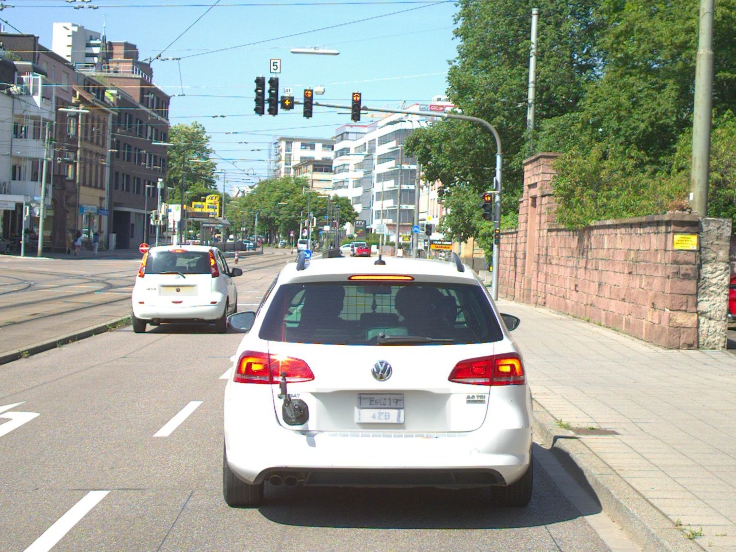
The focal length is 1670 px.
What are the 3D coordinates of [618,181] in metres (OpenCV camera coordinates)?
(5.17, -1.93, 34.33)

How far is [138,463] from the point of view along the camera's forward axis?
11680mm

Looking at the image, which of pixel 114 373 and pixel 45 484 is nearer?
pixel 45 484

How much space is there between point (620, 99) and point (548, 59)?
1017cm

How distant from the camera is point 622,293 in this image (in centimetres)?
3032

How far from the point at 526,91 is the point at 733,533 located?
165 ft

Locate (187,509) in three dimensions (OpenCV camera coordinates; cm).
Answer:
(-104, 135, 969)

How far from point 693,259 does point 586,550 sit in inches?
660

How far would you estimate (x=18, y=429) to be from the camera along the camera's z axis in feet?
45.7

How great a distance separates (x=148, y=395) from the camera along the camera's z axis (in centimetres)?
1692

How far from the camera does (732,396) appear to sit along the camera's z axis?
16.1 m

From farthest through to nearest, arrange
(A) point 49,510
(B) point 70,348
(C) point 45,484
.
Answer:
(B) point 70,348 > (C) point 45,484 > (A) point 49,510

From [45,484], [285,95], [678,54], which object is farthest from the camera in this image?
[285,95]

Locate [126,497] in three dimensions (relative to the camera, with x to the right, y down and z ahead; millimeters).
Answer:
(-1469, 1337, 10158)

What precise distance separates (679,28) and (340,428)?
133ft

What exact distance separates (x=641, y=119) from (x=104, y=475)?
37504mm

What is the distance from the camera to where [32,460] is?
1176cm

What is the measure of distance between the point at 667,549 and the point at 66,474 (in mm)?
4660

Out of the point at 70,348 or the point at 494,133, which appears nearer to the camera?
the point at 70,348

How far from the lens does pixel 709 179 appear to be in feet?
97.3

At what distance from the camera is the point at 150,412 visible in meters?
15.2

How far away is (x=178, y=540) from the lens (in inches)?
342

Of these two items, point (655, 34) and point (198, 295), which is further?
point (655, 34)
